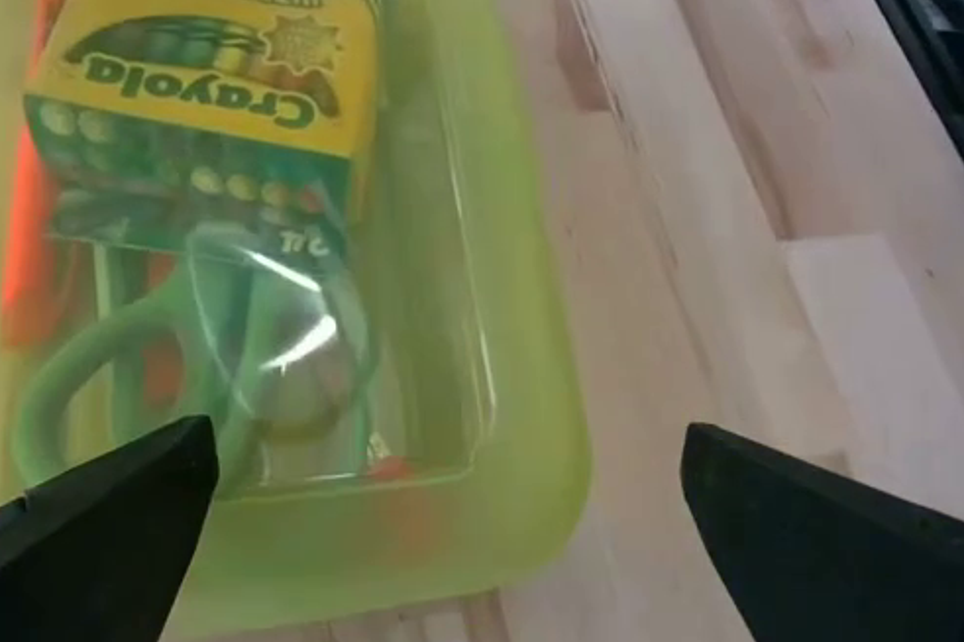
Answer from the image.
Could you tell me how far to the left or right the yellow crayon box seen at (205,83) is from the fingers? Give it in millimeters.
Should be 54 millimeters to the left.
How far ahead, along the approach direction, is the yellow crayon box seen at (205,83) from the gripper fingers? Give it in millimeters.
55 millimeters in the pointing direction.
